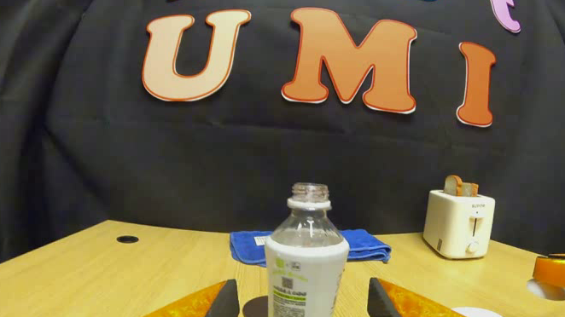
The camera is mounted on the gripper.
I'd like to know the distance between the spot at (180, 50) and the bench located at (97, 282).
roughly 67.6 cm

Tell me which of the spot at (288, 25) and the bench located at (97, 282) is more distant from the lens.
the spot at (288, 25)

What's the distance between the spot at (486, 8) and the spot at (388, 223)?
roughly 95.7 cm

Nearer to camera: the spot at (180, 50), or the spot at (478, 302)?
the spot at (478, 302)

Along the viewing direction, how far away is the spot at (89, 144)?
roughly 67.6 cm

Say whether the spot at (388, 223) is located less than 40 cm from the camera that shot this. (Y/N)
N

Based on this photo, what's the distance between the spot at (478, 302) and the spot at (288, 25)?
roughly 84.1 cm

